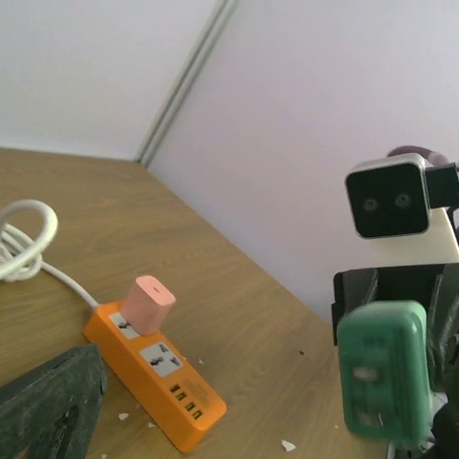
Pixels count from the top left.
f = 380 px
The orange power strip at x=185, y=406 and the teal power strip at x=381, y=335 are 267 millimeters apart.
The longest visible dimension of the orange power strip at x=185, y=406 is 155 millimeters.
Side to side, the width of the pink plug is about 43 millimeters.
